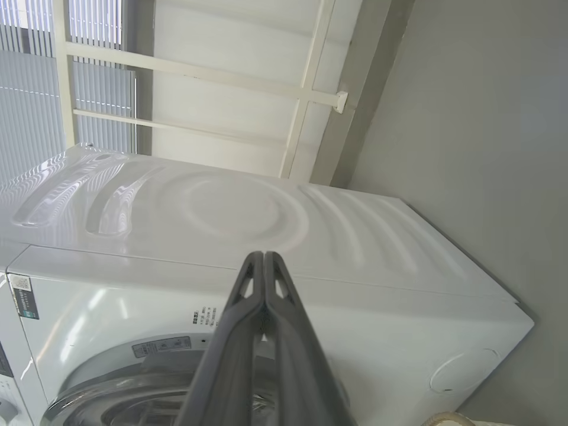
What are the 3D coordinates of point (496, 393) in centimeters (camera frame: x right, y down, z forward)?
(34.3, 29.2, 50.1)

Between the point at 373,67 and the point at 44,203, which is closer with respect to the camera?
the point at 44,203

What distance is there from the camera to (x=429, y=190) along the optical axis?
722 mm

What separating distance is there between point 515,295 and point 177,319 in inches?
20.08

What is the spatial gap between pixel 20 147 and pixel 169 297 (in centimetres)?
111.0

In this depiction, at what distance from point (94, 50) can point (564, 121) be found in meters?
1.01

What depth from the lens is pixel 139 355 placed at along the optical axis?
33.5 centimetres

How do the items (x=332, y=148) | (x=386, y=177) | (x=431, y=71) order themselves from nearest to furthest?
(x=431, y=71) < (x=386, y=177) < (x=332, y=148)

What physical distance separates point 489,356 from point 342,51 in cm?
98.4

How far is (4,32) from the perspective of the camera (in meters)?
0.79

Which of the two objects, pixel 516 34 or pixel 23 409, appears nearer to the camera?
pixel 23 409

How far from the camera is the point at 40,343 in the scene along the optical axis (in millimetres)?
302

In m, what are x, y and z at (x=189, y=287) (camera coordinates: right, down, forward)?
(-0.103, 0.081, 0.311)

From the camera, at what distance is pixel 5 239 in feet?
0.98

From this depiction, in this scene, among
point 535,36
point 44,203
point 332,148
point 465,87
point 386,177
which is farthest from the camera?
point 332,148

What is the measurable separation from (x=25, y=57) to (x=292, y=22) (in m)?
0.85

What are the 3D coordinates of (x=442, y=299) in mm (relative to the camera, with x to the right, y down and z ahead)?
(205, 112, 405)

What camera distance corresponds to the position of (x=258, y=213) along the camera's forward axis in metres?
0.49

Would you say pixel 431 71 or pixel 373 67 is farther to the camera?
pixel 373 67

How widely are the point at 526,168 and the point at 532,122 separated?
7.5 cm

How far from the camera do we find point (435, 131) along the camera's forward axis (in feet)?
2.38

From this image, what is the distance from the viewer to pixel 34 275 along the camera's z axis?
271 mm

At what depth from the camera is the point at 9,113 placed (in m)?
0.91
